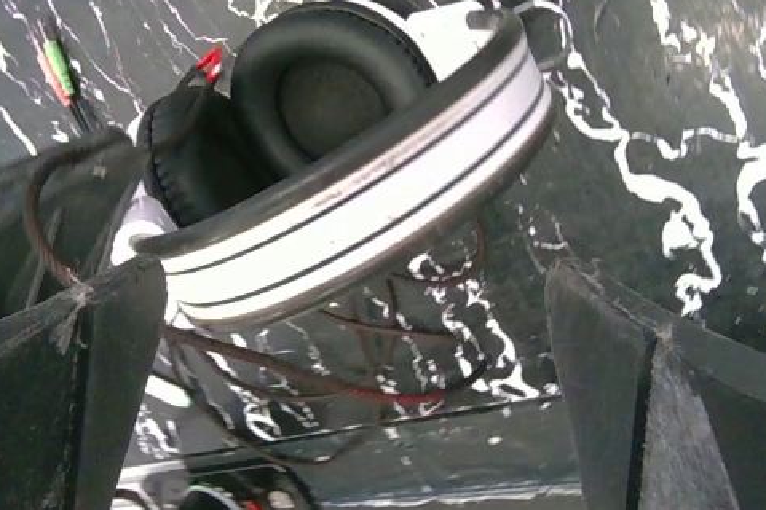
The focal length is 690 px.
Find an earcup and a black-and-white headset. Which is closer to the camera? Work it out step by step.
Earcup: pixel (334, 69), depth ~ 30.8 cm
Black-and-white headset: pixel (418, 109), depth ~ 18.3 cm
Compare the depths: 18.3 < 30.8
Answer: black-and-white headset
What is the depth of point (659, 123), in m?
0.306
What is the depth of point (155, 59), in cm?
40.3
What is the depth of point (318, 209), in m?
0.182
